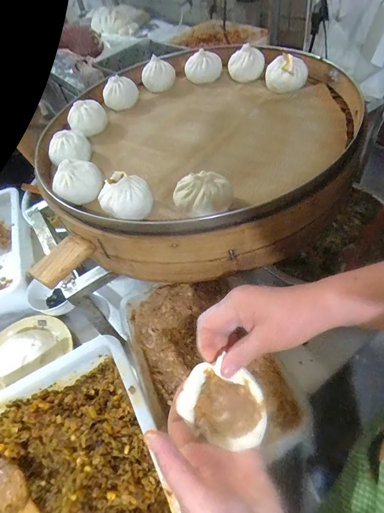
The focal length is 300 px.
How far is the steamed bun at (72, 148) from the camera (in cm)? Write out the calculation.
Edges: (48, 149), (91, 149)
True size ≈ 6.8 cm
Apparent size = 91 - 48 = 43 px
Distance = focal length * true size / apparent size = 300 * 6.8 / 43 = 47.4 cm
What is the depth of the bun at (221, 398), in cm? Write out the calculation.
Edges: (188, 376), (264, 435)
True size ≈ 10.1 cm
Apparent size = sqrt((264 - 188)^2 + (435 - 376)^2) = 96 px
Distance = focal length * true size / apparent size = 300 * 10.1 / 96 = 31.6 cm
